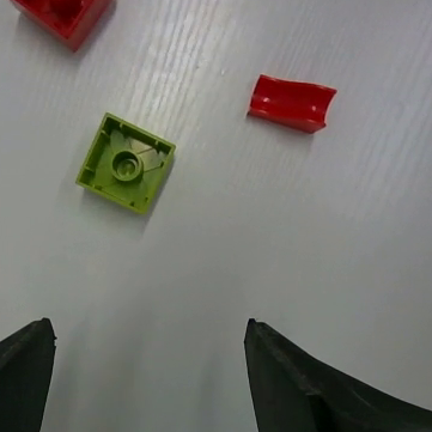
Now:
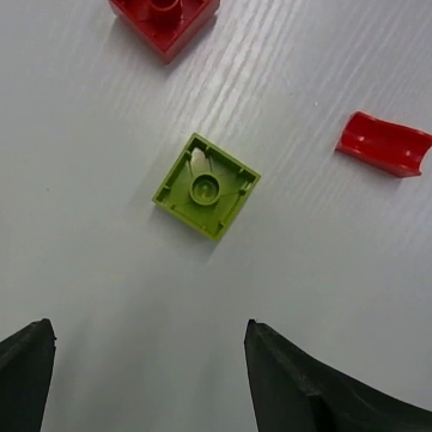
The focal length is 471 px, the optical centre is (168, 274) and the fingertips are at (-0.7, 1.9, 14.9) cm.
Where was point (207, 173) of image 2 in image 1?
[125, 150]
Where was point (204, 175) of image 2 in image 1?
[122, 152]
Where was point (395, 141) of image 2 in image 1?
[300, 98]
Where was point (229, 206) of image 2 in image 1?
[154, 180]
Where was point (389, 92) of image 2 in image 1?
[289, 54]
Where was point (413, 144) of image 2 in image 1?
[316, 98]
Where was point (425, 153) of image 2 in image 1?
[328, 106]
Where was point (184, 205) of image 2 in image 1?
[111, 185]
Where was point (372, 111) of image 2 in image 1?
[275, 73]
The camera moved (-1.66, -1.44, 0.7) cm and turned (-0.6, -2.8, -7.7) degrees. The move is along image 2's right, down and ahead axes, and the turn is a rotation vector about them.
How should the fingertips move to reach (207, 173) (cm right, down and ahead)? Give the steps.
Match in image 1: (125, 150)
Lens distortion: small
Corrected for the turn = (125, 150) rotated by (0.6, 2.8, 7.7) degrees = (165, 142)
Parallax in x = 165 - 207 = -42 px
Pixels from centre = 165 - 168 = -3 px
Depth = (focal length * move right - pixels from centre * move ahead) / parallax = (471 * (-1.66) - (-3) * 0.7) / (-42) = (-781.86 - (-2.1)) / (-42) = -779.76 / (-42) = 18.6 cm
Right of the camera = (x - centre x) * depth / focal length = (207 - 168) * 18.6 / 471 = 1.5 cm
Down from the camera = (y - centre y) * depth / focal length = (173 - 274) * 18.6 / 471 = -4.0 cm
From the fingertips = (right, down, depth) - fingertips = (1.5, -4.0, 18.6) - (-0.7, 1.9, 14.9) = (2.2, -5.9, 3.7) cm
Would the fingertips close on that exact spot? no
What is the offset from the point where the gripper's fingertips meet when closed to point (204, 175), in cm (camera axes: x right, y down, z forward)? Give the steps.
Match in image 1: (122, 152)
Lens distortion: small
Corrected for the turn = (122, 152) rotated by (0.6, 2.8, 7.7) degrees = (162, 144)
Parallax in x = 162 - 204 = -42 px
Pixels from centre = 162 - 168 = -6 px
Depth = (focal length * move right - pixels from centre * move ahead) / parallax = (471 * (-1.66) - (-6) * 0.7) / (-42) = (-781.86 - (-4.2)) / (-42) = -777.66 / (-42) = 18.5 cm
Right of the camera = (x - centre x) * depth / focal length = (204 - 168) * 18.5 / 471 = 1.4 cm
Down from the camera = (y - centre y) * depth / focal length = (175 - 274) * 18.5 / 471 = -3.9 cm
From the fingertips = (right, down, depth) - fingertips = (1.4, -3.9, 18.5) - (-0.7, 1.9, 14.9) = (2.1, -5.8, 3.6) cm
Would the fingertips close on that exact spot? no
